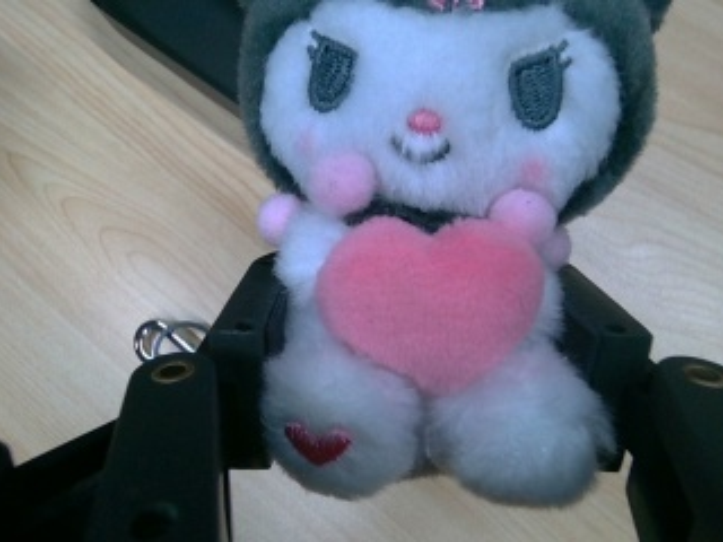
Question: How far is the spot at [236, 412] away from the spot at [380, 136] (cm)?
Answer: approx. 4.9 centimeters

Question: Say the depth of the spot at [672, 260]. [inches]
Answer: approx. 8.9 inches

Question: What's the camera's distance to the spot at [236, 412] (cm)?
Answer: approx. 7.8 centimeters

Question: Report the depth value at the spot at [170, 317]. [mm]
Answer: approx. 247 millimeters

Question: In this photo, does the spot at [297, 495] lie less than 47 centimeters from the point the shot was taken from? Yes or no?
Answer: yes

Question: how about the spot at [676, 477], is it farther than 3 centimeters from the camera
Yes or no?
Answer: yes

